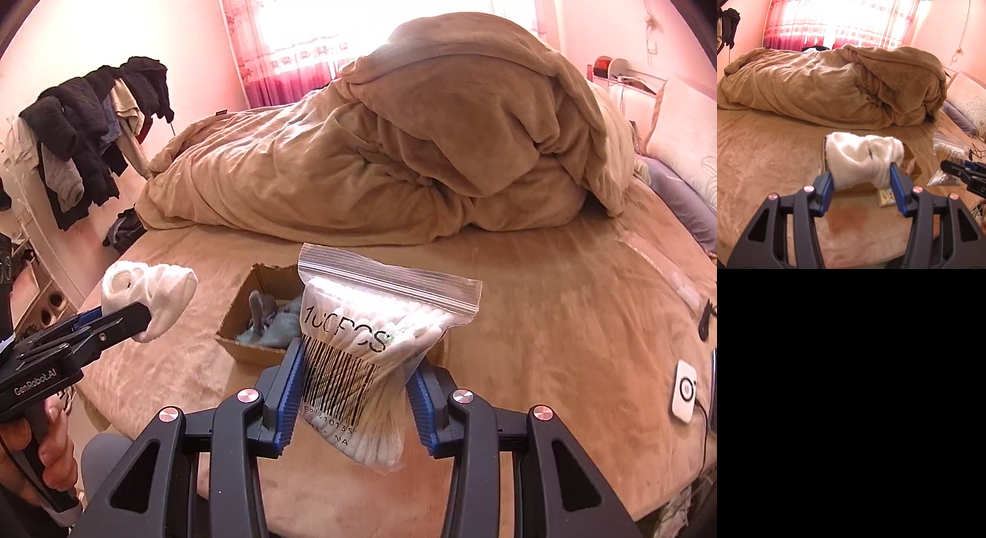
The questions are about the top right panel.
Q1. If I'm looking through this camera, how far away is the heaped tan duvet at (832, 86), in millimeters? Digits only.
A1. 401

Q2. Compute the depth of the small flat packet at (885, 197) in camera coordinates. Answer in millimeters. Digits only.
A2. 269

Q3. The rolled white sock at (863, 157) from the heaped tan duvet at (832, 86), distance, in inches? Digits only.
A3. 13.8

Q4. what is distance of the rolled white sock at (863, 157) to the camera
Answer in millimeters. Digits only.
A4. 109

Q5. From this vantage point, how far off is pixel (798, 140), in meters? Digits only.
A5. 0.379

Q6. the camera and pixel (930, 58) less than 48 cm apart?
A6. Yes.

